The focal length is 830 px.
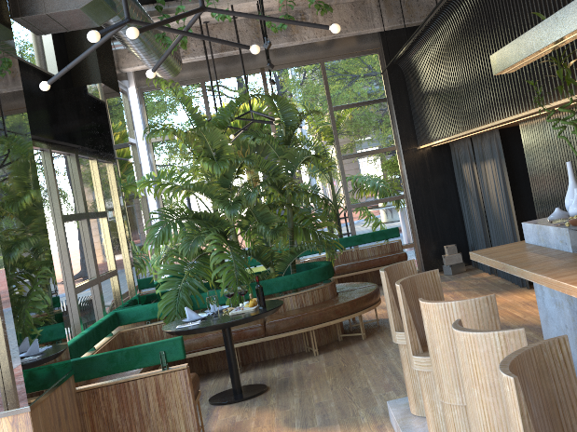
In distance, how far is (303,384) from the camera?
25.3 feet

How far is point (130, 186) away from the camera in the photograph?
9912 mm

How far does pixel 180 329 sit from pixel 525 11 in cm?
403

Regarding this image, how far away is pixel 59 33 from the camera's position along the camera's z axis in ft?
29.6

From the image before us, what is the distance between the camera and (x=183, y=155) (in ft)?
44.4

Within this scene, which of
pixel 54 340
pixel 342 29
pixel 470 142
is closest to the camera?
pixel 54 340

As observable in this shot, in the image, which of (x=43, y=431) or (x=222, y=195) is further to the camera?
(x=222, y=195)

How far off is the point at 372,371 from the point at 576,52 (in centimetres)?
346

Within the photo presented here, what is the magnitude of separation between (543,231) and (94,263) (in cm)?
533

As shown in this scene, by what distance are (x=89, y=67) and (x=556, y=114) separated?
4999 mm

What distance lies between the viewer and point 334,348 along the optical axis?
9032mm

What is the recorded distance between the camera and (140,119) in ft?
43.4

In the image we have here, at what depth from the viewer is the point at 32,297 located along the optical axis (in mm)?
5728

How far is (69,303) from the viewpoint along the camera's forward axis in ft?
27.1

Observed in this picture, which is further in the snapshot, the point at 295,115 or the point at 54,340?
the point at 295,115

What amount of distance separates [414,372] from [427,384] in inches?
30.7

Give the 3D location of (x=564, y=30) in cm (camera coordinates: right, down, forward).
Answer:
(150, -102, 433)

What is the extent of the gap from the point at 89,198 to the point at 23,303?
12.6 ft

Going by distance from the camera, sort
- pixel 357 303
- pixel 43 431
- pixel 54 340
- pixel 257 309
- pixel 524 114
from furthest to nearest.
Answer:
pixel 357 303
pixel 257 309
pixel 524 114
pixel 54 340
pixel 43 431

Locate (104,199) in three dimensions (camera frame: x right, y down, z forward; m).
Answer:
(-1.94, -0.19, 9.28)

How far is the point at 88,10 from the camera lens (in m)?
6.35

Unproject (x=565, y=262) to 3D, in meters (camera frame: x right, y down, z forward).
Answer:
(1.59, 0.27, 4.64)

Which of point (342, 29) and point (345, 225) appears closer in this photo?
point (342, 29)
